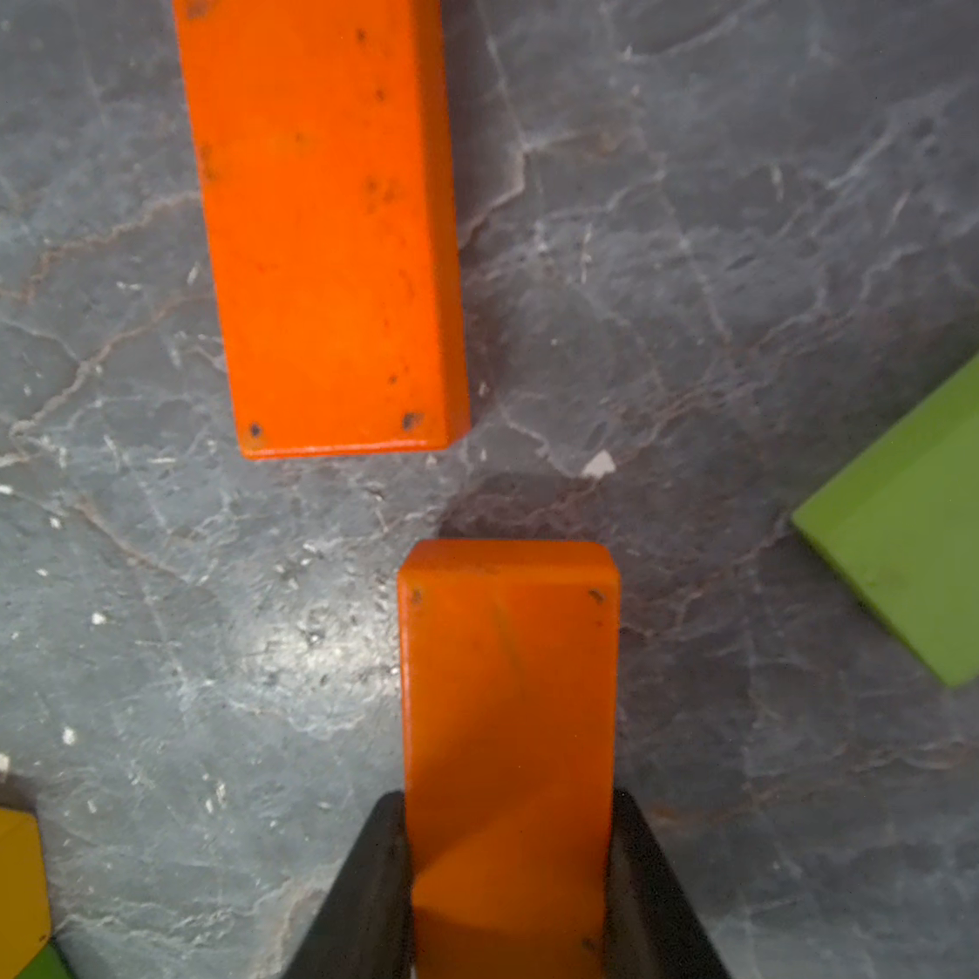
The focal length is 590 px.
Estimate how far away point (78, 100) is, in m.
0.088
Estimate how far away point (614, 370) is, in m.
0.084
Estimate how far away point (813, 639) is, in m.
0.087
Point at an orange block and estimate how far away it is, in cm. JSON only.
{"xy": [505, 608], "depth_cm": 7.8}
